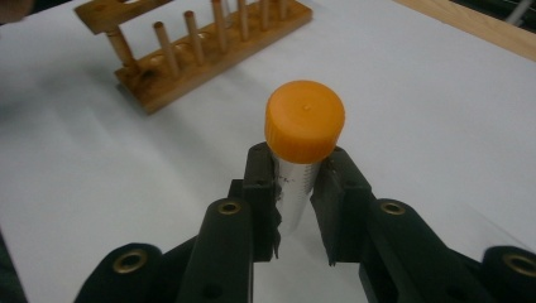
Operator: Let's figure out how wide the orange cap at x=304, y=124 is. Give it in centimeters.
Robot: Best guess: 1.6 centimeters.
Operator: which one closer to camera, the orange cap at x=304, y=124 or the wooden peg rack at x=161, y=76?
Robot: Should be the orange cap.
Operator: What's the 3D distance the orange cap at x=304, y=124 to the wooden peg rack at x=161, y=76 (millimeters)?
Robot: Approximately 267 millimeters.
